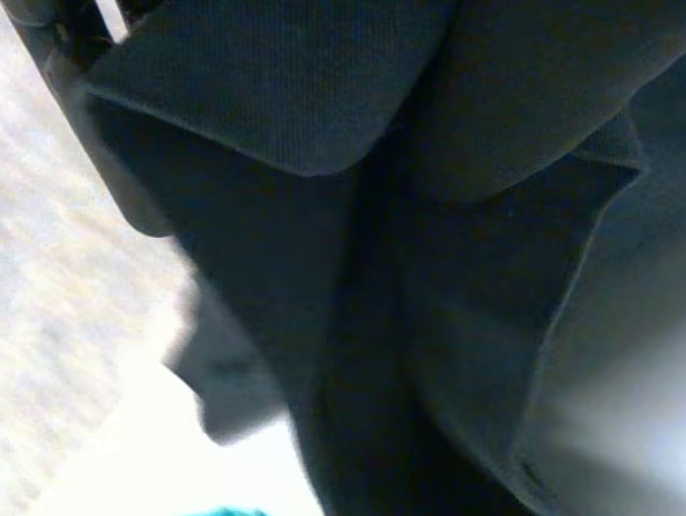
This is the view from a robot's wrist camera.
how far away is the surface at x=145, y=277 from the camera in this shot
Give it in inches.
About 24.0 inches
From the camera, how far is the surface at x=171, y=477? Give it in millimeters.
About 424 millimeters
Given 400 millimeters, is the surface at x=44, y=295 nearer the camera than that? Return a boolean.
False
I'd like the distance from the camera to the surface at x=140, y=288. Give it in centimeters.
About 60.9 centimeters
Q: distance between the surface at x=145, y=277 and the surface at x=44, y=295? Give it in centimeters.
About 9.0 centimeters
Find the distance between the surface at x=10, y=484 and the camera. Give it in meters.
About 0.571 meters
